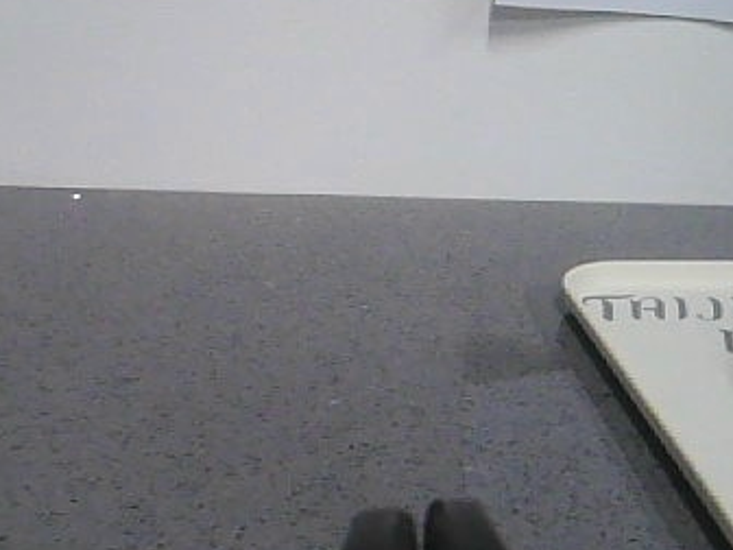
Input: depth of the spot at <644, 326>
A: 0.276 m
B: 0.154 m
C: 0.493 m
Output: C
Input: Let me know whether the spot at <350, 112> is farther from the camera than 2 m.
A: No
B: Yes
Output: A
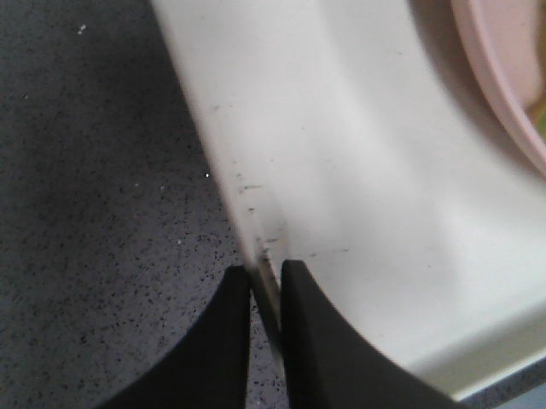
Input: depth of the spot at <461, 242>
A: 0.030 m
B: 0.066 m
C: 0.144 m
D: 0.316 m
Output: C
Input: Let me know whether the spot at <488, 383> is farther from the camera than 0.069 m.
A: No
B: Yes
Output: B
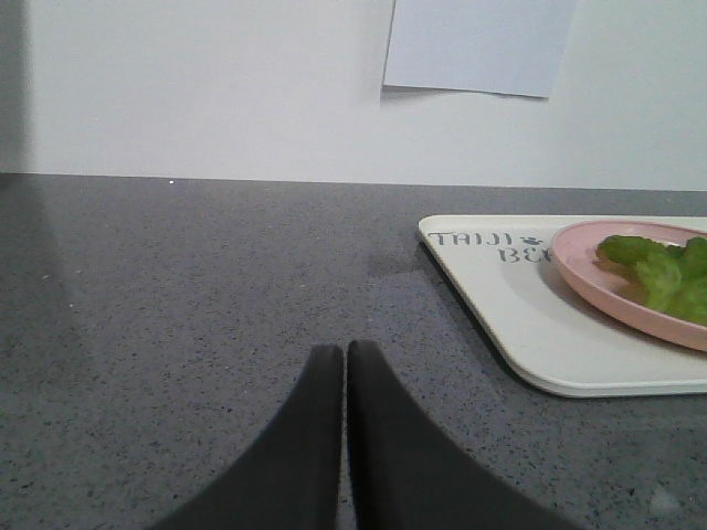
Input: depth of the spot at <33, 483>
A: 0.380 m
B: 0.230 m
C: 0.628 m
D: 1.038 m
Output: B
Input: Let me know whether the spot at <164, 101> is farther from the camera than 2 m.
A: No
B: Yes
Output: A
